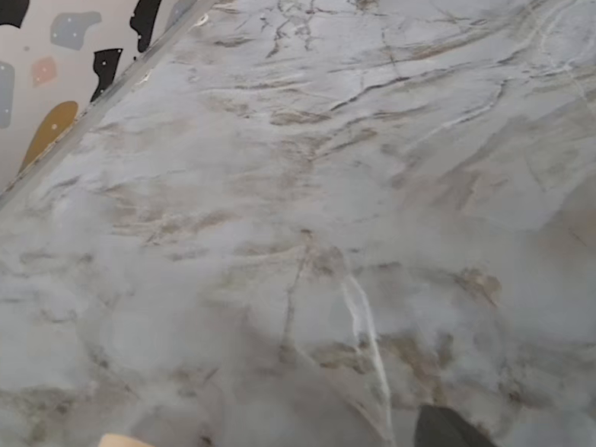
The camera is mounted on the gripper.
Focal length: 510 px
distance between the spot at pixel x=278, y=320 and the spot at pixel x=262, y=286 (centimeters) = 1.4
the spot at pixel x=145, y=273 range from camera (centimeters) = 21.1
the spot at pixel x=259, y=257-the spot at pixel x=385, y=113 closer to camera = spot at pixel x=259, y=257
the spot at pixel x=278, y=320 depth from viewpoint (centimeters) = 19.8
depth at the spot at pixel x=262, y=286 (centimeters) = 20.6
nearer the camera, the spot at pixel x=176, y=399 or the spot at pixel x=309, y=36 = spot at pixel x=176, y=399
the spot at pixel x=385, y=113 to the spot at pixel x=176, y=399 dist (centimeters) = 14.5
